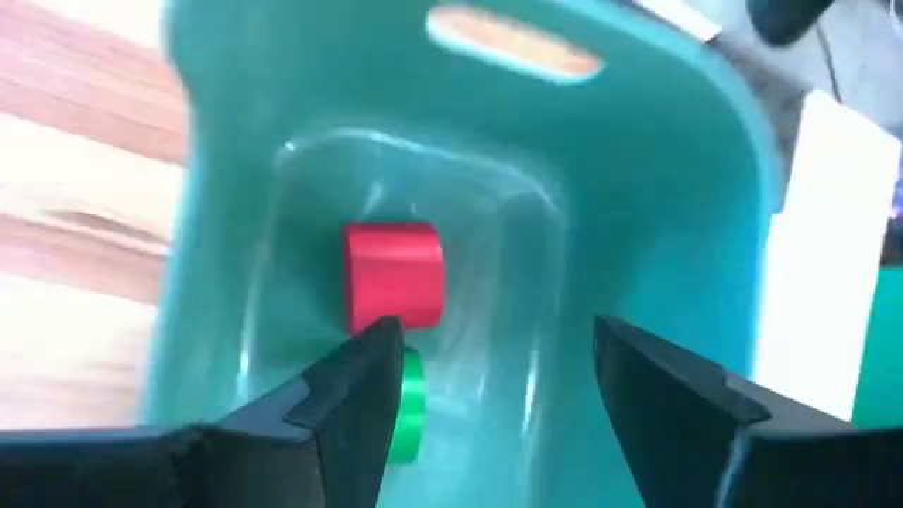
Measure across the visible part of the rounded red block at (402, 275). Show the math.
True size ≈ 2.9 cm
Edge pixels: (348, 278), (443, 274)
Size in pixels = sqrt((443 - 348)^2 + (278 - 274)^2) = 95 px
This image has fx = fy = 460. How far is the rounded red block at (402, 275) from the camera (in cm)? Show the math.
Distance = focal length * true size / size in pixels = 460 * 2.9 / 95 = 14.0 cm
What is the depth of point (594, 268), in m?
0.176
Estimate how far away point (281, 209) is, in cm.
15.2
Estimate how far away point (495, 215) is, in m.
0.179
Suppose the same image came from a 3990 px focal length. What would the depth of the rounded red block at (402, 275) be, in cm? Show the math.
Distance = focal length * true size / size in pixels = 3990 * 2.9 / 95 = 121.8 cm
